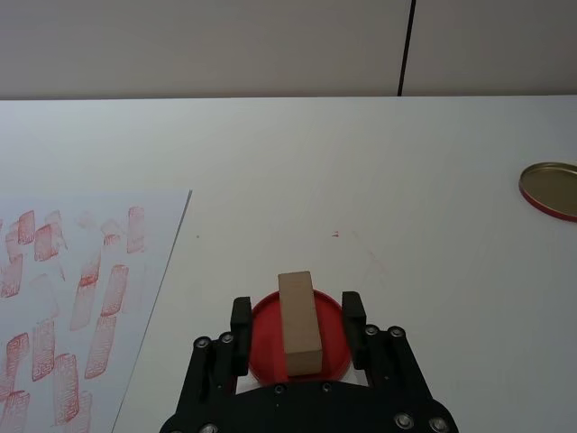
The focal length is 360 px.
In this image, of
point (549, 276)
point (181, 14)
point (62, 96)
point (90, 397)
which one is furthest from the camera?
point (62, 96)

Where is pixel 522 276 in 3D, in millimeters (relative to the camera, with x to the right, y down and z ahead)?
(154, 39, 232)

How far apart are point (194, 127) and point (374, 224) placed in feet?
0.702

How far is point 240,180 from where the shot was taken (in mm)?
311

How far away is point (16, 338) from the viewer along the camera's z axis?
8.95 inches

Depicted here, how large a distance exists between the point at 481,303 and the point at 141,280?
228 millimetres

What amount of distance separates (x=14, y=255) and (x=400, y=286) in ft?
0.950

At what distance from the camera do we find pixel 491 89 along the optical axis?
14.59 inches

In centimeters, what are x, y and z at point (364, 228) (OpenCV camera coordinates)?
(5.8, 0.9, 26.8)

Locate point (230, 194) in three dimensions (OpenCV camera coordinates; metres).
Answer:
(-0.049, -0.019, 0.301)

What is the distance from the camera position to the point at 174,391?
201 mm

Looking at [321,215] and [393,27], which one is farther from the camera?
[393,27]

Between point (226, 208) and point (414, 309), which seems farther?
point (226, 208)

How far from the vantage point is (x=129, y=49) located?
1.266 ft

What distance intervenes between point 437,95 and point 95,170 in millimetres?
358

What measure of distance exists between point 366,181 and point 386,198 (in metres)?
0.023

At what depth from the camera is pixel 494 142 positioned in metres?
0.317

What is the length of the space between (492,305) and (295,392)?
166mm

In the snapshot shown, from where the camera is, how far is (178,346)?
8.62 inches

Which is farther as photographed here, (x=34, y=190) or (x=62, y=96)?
(x=62, y=96)

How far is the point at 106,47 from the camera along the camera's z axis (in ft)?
1.270

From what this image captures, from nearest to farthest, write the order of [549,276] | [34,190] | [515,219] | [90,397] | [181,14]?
1. [90,397]
2. [549,276]
3. [515,219]
4. [34,190]
5. [181,14]

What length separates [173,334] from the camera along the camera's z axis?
0.224 metres
